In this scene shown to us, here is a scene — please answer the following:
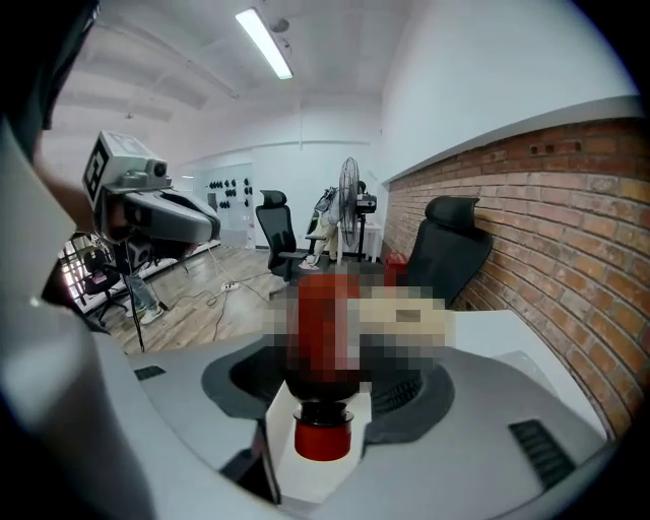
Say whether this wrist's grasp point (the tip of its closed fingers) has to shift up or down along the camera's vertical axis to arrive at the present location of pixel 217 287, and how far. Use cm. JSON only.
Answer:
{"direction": "down", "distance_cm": 37.8}

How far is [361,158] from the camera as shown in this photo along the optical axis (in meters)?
2.44

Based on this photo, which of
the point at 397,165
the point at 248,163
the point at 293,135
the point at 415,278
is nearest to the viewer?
the point at 415,278

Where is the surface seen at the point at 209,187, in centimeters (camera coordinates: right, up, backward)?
(-293.5, 172.6, -314.3)

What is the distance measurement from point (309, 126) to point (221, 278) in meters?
3.02

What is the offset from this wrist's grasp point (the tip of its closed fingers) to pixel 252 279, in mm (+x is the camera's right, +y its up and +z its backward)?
(-1040, -291, -1940)

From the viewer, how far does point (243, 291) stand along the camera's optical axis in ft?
5.77

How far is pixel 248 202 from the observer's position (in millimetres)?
3200

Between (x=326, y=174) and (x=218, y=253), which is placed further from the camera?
(x=218, y=253)

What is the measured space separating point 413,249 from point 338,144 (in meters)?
2.46

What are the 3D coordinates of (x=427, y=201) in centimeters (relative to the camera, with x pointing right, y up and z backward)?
(89.7, 48.0, -117.8)

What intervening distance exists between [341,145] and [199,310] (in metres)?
3.25

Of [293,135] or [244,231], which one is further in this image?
[244,231]

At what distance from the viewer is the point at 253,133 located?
2.46 m

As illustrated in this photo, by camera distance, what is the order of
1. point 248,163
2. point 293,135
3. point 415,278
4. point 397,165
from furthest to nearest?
point 248,163, point 293,135, point 397,165, point 415,278

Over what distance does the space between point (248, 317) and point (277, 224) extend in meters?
0.97

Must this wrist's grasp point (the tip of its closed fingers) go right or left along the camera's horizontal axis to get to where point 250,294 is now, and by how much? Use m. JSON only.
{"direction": "left", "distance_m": 0.915}

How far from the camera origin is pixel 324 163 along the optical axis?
254.3 centimetres

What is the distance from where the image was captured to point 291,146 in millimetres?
2514

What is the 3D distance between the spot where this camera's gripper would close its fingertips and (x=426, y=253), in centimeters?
98.6

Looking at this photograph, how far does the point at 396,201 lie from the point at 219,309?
2.60 m

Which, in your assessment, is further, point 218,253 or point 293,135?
point 218,253

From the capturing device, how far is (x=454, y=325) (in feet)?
1.20

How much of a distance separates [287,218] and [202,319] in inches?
55.06

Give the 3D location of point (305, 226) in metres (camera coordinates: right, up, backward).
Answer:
(-0.401, 0.553, -2.908)

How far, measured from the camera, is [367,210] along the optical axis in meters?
1.26

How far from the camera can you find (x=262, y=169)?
2707 millimetres
